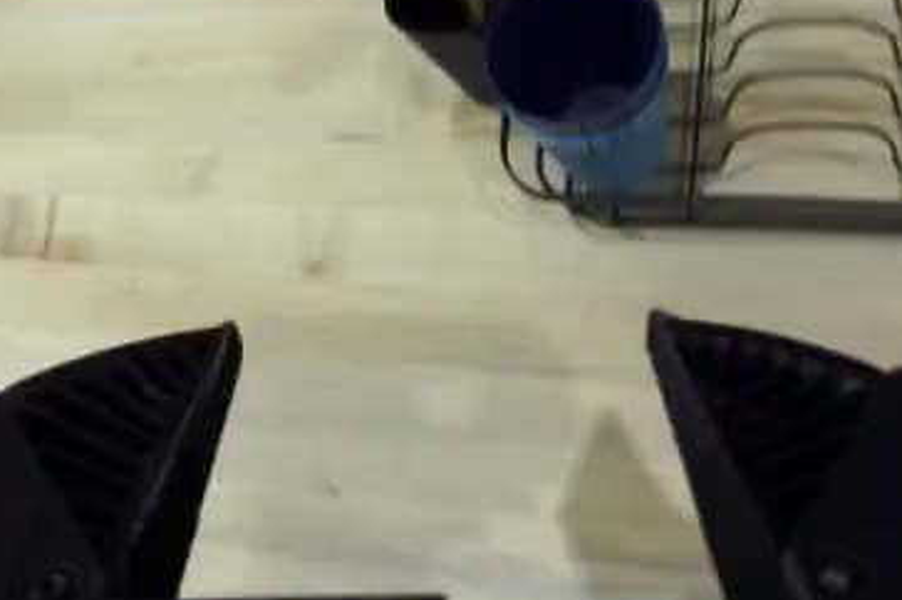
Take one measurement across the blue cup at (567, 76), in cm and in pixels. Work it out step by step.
True size ≈ 7.6 cm
Edges: (495, 79), (668, 73)
Size in pixels = √((668 − 495)² + (79 − 73)²) = 173 px
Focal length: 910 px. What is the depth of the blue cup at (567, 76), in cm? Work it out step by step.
Distance from the camera = focal length × true size ÷ size in pixels = 910 × 7.6 ÷ 173 = 40.0 cm
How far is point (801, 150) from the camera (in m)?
0.475
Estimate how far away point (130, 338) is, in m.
0.580
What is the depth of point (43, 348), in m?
0.588
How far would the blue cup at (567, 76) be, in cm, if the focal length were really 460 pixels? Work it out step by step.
Distance from the camera = focal length × true size ÷ size in pixels = 460 × 7.6 ÷ 173 = 20.2 cm
